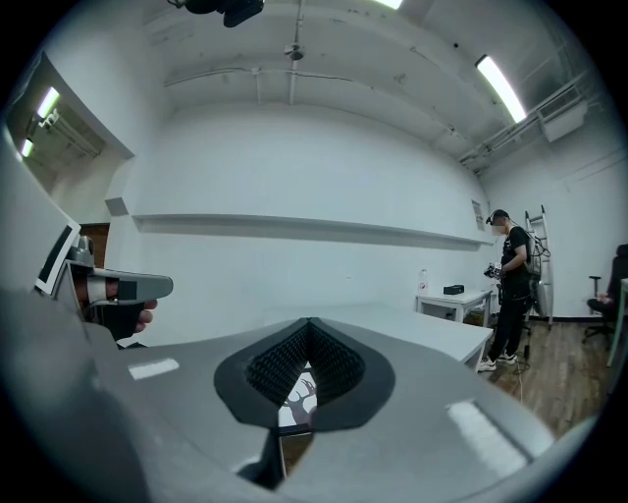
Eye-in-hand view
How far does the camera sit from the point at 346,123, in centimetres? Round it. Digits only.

146

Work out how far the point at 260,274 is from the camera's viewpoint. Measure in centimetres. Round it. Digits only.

117

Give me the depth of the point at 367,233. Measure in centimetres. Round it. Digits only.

139

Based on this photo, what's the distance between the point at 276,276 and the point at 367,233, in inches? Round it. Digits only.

37

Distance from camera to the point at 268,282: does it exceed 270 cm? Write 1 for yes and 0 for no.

0

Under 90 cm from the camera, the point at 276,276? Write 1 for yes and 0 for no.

0

